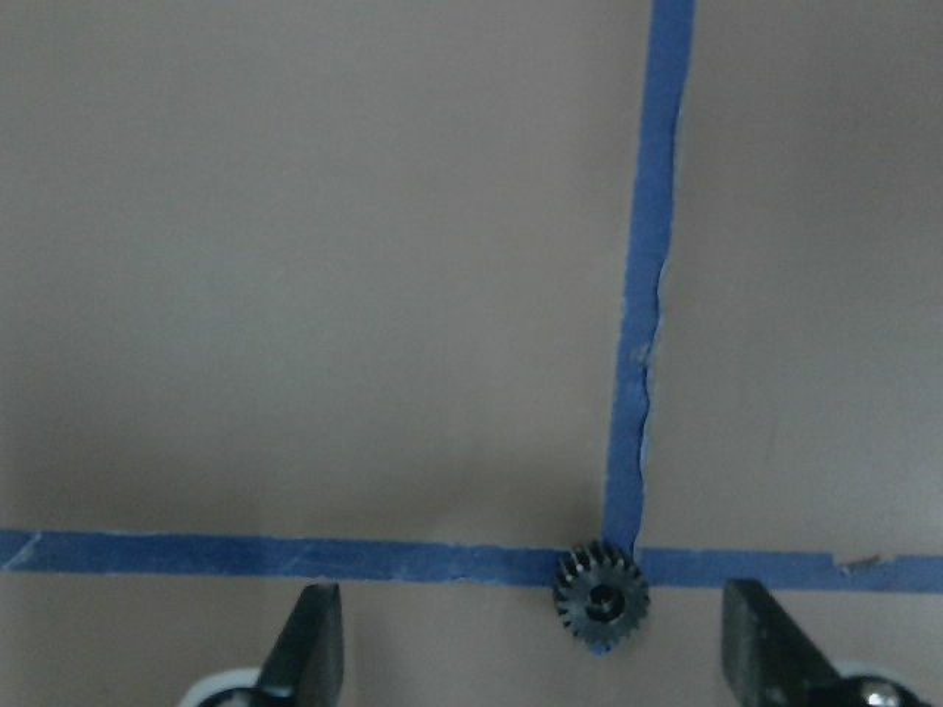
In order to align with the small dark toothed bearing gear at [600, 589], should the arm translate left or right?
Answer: right
